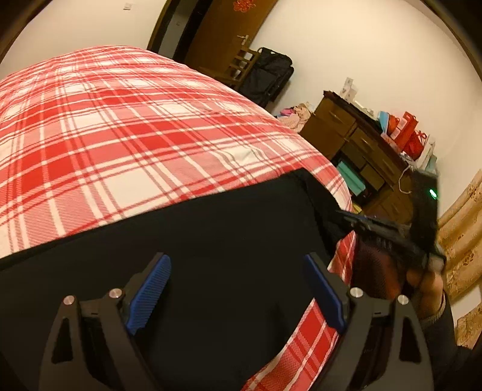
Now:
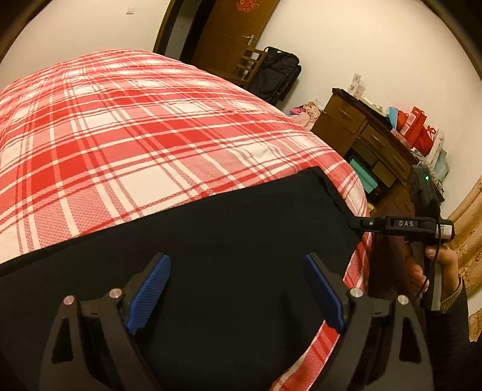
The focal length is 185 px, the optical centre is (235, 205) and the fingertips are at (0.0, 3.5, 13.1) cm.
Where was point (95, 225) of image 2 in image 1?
[81, 226]
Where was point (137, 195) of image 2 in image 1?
[120, 197]
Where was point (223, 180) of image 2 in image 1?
[204, 183]
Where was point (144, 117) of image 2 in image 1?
[131, 118]
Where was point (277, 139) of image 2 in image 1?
[262, 142]
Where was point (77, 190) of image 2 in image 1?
[64, 191]
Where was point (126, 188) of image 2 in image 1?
[110, 189]
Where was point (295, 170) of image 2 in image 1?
[277, 174]
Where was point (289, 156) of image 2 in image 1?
[273, 159]
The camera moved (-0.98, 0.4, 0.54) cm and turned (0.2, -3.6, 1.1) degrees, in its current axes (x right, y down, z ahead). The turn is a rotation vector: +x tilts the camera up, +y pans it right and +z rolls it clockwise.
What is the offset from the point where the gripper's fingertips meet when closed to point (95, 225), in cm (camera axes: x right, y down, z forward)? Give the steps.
In image 1: (81, 226)
Lens distortion: too large to triangulate
Depth: about 11.5 cm
Right of the camera: about -11.0 cm
Down from the camera: about 1.6 cm
From the fingertips = (right, down, depth) - fingertips = (-11.0, 1.6, 11.5) - (0.0, 3.5, 13.1) = (-11.0, -1.9, -1.6) cm
Between the fingers? no
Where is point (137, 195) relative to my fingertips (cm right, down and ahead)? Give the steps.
In image 1: (120, 197)
Lens distortion: too large to triangulate
Depth: about 15.0 cm
Right of the camera: about -8.8 cm
Down from the camera: about -0.9 cm
From the fingertips = (right, down, depth) - fingertips = (-8.8, -0.9, 15.0) - (0.0, 3.5, 13.1) = (-8.8, -4.4, 1.9) cm
Between the fingers? no
